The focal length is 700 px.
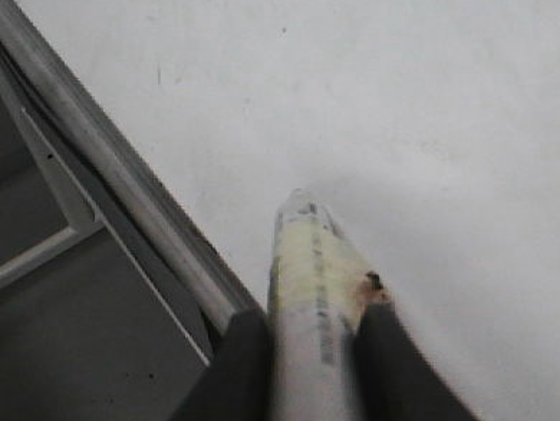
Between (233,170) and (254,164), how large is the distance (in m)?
0.011

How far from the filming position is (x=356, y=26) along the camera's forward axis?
0.632 feet

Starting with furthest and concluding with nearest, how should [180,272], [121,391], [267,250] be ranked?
[121,391], [180,272], [267,250]

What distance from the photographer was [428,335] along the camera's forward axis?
0.638ft

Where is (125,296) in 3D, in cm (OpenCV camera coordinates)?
(-25.8, 14.4, 120.7)

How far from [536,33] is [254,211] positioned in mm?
110

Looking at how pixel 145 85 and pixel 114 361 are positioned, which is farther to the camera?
pixel 114 361

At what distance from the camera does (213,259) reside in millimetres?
253

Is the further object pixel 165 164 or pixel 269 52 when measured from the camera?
pixel 165 164

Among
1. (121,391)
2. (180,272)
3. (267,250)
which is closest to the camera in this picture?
(267,250)

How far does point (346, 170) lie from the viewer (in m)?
0.204

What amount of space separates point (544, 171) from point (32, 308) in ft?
3.779

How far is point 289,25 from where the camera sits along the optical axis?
209 mm

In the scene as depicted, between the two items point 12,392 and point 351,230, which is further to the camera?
point 12,392

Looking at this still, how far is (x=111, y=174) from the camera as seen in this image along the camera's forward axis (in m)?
0.281

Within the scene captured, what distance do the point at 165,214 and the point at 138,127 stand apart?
36 millimetres

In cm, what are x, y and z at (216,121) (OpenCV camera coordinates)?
(-2.2, -3.0, 23.9)

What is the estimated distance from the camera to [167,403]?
1118 millimetres

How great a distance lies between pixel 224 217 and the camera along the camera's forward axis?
245mm

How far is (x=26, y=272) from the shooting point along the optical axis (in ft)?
3.926

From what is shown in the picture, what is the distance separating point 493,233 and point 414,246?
2.5 cm

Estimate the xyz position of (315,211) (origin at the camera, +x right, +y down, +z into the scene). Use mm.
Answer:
(9, 0, 172)

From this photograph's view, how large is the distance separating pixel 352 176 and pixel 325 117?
1.9 centimetres
